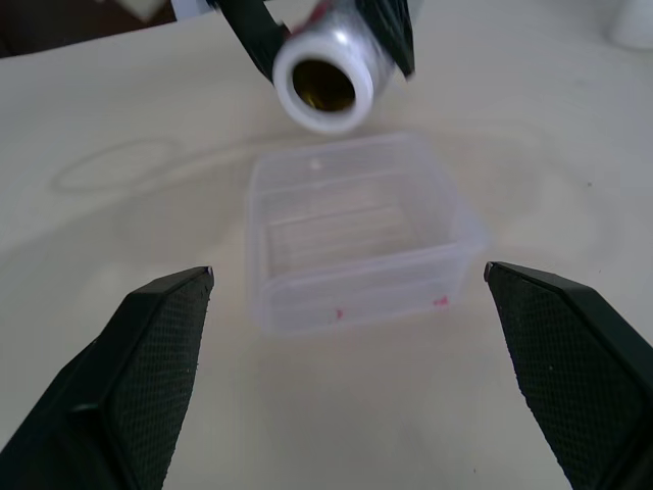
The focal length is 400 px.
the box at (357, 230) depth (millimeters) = 244
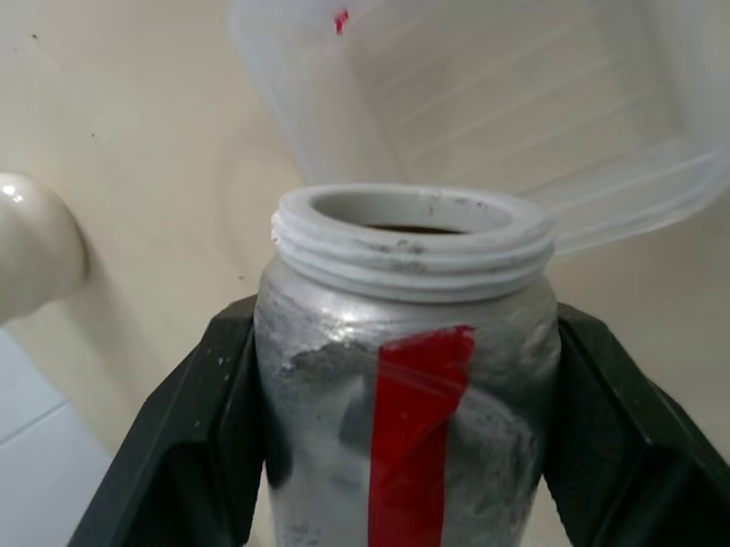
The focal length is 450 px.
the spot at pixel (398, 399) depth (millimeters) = 59
